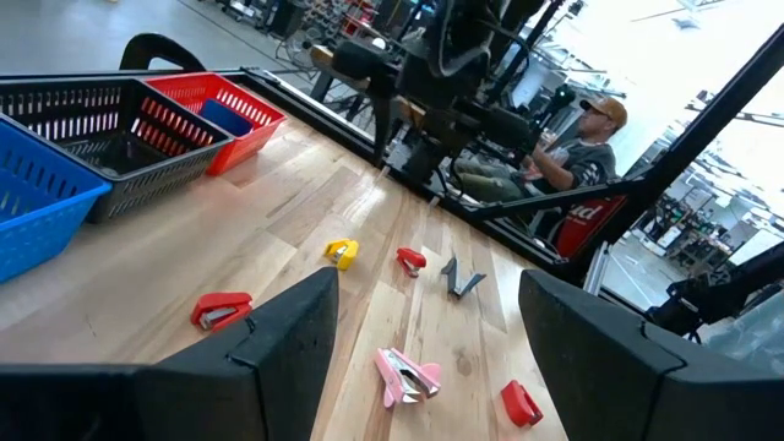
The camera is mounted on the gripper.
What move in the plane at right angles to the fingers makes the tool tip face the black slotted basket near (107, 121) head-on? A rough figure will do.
left: 11in and up: 1in
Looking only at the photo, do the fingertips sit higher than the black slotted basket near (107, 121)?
no
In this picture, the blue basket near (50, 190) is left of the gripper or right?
left
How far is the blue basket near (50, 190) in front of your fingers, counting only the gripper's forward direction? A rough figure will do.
6in
